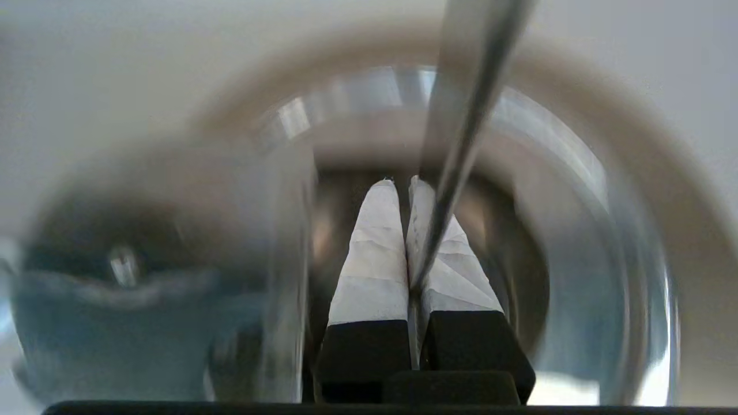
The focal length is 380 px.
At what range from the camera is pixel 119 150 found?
0.845 feet

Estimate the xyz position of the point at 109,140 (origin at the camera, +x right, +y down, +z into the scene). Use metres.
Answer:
(-0.183, -0.051, 0.261)

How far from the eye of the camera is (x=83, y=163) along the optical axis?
25.4 cm

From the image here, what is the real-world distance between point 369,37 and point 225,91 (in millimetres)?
109

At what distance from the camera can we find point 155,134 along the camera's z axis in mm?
259

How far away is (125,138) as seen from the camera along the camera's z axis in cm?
26.0

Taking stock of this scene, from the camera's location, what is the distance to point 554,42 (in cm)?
25.1

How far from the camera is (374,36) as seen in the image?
0.872 ft

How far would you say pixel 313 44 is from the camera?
268 mm

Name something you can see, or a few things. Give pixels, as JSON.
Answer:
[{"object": "thin grey hooked rod", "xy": [468, 98]}]

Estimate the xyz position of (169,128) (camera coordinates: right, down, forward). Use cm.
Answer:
(-14.0, -5.8, 25.9)

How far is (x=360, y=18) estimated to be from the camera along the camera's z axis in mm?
271
